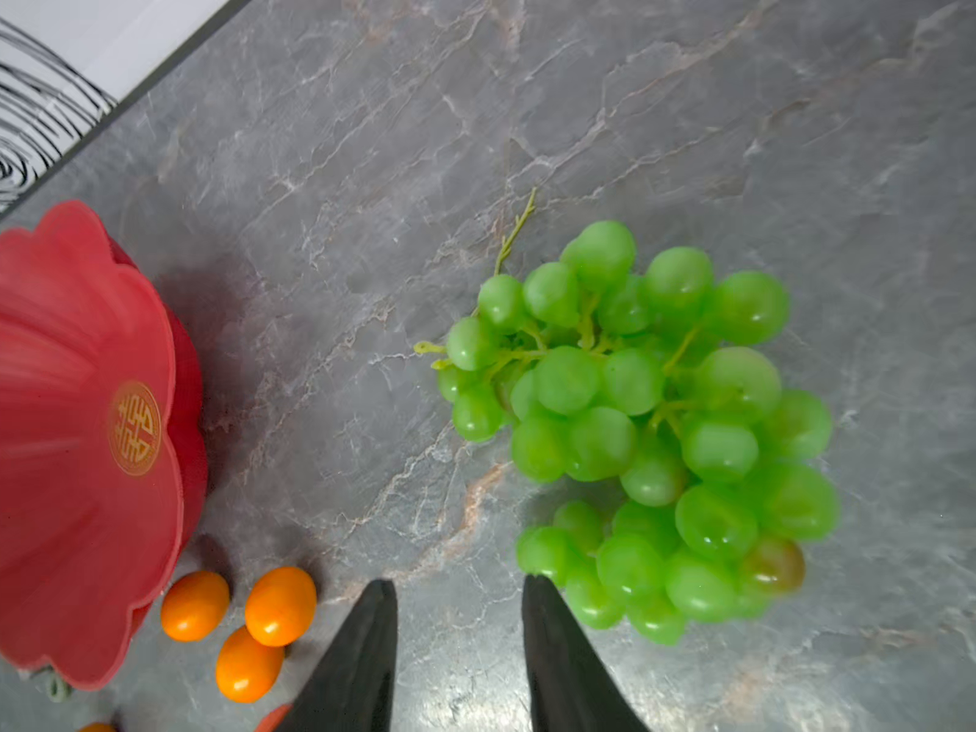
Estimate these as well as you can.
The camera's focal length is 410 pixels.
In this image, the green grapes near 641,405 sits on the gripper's right.
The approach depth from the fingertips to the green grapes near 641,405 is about 0.04 meters.
